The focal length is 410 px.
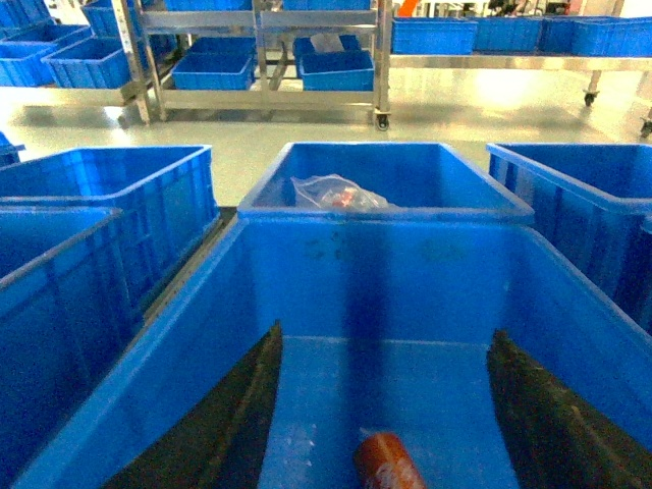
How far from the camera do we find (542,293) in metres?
0.388

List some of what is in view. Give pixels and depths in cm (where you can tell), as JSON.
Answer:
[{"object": "clear plastic bag", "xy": [336, 195]}, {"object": "orange cap", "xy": [386, 462], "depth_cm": 31.4}]

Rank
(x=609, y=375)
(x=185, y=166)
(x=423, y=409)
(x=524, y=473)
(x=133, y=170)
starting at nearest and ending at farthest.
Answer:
(x=524, y=473) < (x=609, y=375) < (x=423, y=409) < (x=185, y=166) < (x=133, y=170)

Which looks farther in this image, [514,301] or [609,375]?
[514,301]

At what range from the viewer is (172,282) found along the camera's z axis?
2.216ft

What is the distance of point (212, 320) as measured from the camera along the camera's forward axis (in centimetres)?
34.7

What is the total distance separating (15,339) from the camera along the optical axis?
1.111 feet

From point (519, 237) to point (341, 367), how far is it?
9.57 inches

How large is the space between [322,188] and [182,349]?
46.6 cm

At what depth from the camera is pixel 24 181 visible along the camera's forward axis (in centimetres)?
77.6

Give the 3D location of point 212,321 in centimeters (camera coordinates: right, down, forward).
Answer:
(-10.2, 5.7, 34.7)

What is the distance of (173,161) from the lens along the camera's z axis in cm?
92.0

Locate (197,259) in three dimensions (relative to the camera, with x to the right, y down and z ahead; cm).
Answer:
(-25.3, 1.0, 76.5)

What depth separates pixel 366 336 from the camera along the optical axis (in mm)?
506

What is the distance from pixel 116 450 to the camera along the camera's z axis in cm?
21.0

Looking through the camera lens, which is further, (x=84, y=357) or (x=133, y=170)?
(x=133, y=170)

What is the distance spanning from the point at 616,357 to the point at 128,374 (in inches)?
12.19

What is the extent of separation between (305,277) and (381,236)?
0.330 ft
